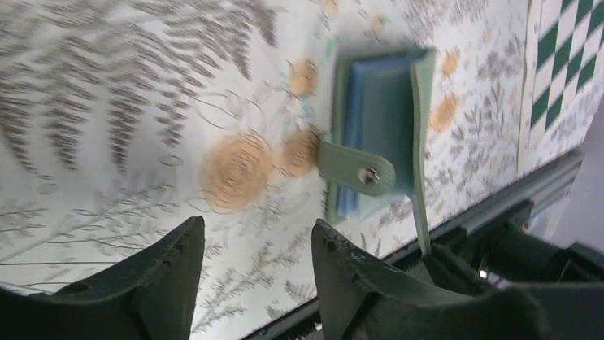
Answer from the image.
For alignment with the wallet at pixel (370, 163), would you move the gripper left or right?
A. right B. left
A
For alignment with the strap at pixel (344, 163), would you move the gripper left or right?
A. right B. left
A
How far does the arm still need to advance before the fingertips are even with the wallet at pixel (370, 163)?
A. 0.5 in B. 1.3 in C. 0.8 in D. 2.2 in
B
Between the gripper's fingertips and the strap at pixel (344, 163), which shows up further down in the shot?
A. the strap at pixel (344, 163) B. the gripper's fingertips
B
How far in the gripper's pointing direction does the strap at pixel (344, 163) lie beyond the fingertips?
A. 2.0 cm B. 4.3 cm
B
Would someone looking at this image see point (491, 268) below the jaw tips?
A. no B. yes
B
